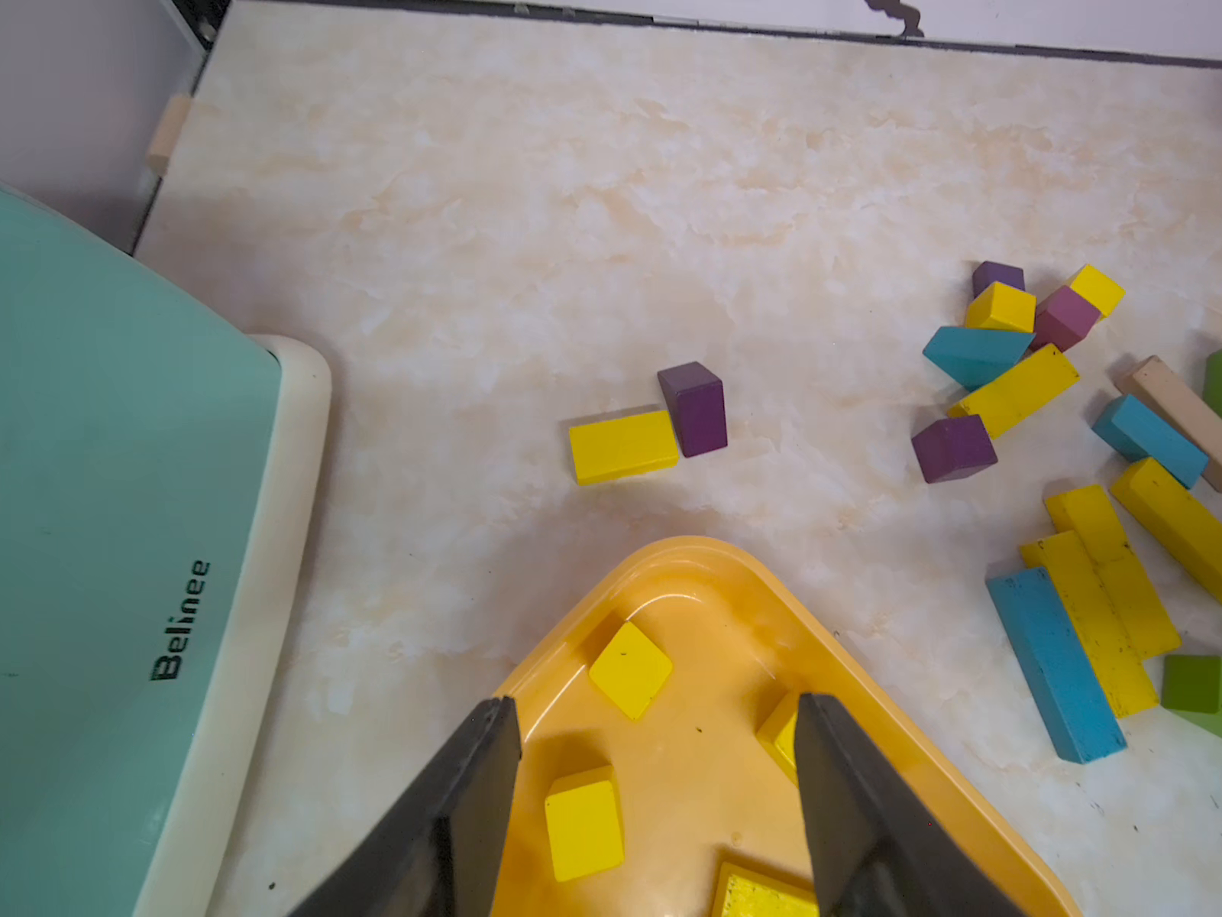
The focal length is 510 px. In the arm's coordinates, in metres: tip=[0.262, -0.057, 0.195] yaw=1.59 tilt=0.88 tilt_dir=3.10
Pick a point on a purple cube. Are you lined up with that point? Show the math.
Purple cube: pixel (689, 383)
Where the gripper would land if lowered vertically: (628, 698)
Gap right in the image ≈ 0.034 m
Gap up in the image ≈ 0.156 m
Image right, in the arm's axes = (cos(yaw), sin(yaw)) = (cos(1.59), sin(1.59)) = (-0.019, 1.000)
Image up, in the arm's axes = (-sin(yaw), cos(yaw)) = (-1.000, -0.019)
Move = gap right · image right + gap up · image up = 0.034 · (-0.019, 1.000) + 0.156 · (-1.000, -0.019) = (-0.157, 0.031) m
Goal = tip + move = (0.262, -0.057) + (-0.157, 0.031) = (0.105, -0.026) m
Length of the move = √((-0.157)² + 0.031²) = 0.160 m
Lined up (within 0.02 m)? 0.160 ≥ 0.02, so no
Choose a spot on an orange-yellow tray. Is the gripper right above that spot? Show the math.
Orange-yellow tray: pixel (709, 800)
Where the gripper would land if lowered vertically: (628, 698)
Gap right in the image ≈ 0.041 m
Gap up in the image ≈ -0.044 m
Image right, in the arm's axes = (cos(yaw), sin(yaw)) = (cos(1.59), sin(1.59)) = (-0.019, 1.000)
Image up, in the arm's axes = (-sin(yaw), cos(yaw)) = (-1.000, -0.019)
Move = gap right · image right + gap up · image up = 0.041 · (-0.019, 1.000) + (-0.044) · (-1.000, -0.019) = (0.043, 0.042) m
Goal = tip + move = (0.262, -0.057) + (0.043, 0.042) = (0.305, -0.015) m
Length of the move = √(0.043² + 0.042²) = 0.060 m
Lined up (within 0.02 m)? 0.060 ≥ 0.02, so no
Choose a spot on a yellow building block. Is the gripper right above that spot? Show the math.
Yellow building block: pixel (618, 447)
Where the gripper would land if lowered vertically: (628, 698)
Gap right in the image ≈ -0.007 m
Gap up in the image ≈ 0.122 m
Image right, in the arm's axes = (cos(yaw), sin(yaw)) = (cos(1.59), sin(1.59)) = (-0.019, 1.000)
Image up, in the arm's axes = (-sin(yaw), cos(yaw)) = (-1.000, -0.019)
Move = gap right · image right + gap up · image up = -0.007 · (-0.019, 1.000) + 0.122 · (-1.000, -0.019) = (-0.122, -0.009) m
Goal = tip + move = (0.262, -0.057) + (-0.122, -0.009) = (0.140, -0.066) m
Length of the move = √((-0.122)² + (-0.009)²) = 0.122 m
Lined up (within 0.02 m)? 0.122 ≥ 0.02, so no
